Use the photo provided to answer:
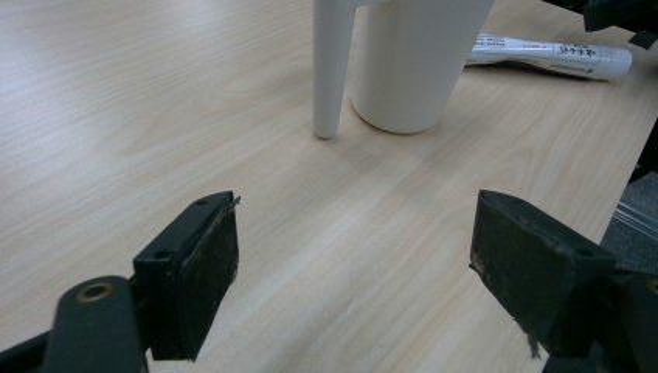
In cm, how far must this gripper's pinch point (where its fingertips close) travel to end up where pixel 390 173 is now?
11.1

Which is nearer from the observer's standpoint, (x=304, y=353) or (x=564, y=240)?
(x=564, y=240)

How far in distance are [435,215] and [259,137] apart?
0.409 ft

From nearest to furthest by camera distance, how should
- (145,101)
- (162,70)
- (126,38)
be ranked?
(145,101), (162,70), (126,38)

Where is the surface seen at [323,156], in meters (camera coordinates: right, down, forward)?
(-0.004, -0.020, 0.224)

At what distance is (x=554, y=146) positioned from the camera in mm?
254

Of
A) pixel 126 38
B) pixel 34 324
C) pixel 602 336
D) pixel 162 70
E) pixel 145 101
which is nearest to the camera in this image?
pixel 602 336

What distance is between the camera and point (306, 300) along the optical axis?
0.526ft

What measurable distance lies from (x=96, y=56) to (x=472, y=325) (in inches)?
13.09

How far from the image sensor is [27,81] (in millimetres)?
245

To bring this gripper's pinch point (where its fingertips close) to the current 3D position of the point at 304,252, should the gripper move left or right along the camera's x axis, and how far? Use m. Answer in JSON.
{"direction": "left", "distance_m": 0.022}

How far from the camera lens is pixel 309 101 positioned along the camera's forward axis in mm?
261

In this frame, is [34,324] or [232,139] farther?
[232,139]

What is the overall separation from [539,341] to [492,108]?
0.25 m

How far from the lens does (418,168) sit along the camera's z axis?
0.23m

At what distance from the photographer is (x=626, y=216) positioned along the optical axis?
1018 millimetres

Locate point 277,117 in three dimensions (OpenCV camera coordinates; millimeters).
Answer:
(-38, -50, 245)

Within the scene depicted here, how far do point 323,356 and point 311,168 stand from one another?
0.364ft

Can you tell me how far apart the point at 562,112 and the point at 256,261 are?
0.28 metres

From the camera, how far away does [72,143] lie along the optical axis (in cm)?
21.0

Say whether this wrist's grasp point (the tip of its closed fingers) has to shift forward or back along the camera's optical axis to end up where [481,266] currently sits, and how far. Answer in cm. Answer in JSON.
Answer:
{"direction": "back", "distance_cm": 1.9}

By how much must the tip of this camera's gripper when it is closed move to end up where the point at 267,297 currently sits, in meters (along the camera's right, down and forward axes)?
(-0.039, 0.045, 0.046)

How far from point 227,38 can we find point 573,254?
1.063 feet

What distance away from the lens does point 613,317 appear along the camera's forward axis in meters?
0.06

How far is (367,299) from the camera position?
0.16 metres

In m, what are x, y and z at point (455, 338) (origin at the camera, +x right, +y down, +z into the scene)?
(0.059, 0.070, 0.156)
